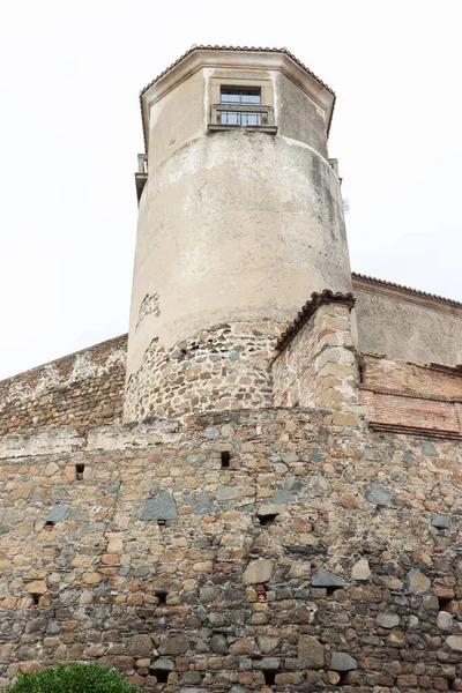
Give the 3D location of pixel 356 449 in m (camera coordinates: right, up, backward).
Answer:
(1.45, -1.20, -8.69)

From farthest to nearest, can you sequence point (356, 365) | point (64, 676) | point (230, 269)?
point (230, 269)
point (356, 365)
point (64, 676)

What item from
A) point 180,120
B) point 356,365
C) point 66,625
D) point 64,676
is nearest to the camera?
point 64,676

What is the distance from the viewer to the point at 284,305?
12.3m

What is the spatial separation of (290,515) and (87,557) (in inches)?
92.4

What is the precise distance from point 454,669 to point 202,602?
2.63 meters

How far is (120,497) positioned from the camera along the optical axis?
8.85 metres

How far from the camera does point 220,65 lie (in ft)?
49.0

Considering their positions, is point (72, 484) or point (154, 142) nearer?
point (72, 484)

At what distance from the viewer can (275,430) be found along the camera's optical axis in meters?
8.84

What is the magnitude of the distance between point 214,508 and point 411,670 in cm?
261

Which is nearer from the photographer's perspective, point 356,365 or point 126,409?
point 356,365

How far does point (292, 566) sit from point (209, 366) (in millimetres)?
4454

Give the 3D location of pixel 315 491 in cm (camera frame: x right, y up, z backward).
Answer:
(94, -161, -834)

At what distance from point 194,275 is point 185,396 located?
2.17 meters

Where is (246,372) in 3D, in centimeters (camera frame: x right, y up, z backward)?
(24, -40, -1163)

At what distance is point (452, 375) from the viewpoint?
35.0ft

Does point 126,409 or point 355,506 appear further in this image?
point 126,409

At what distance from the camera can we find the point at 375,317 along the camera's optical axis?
57.4 ft

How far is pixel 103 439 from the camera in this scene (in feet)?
30.7

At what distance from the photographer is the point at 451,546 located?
8344mm

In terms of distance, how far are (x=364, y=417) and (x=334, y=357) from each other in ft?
2.73

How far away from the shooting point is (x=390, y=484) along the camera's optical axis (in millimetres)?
8531
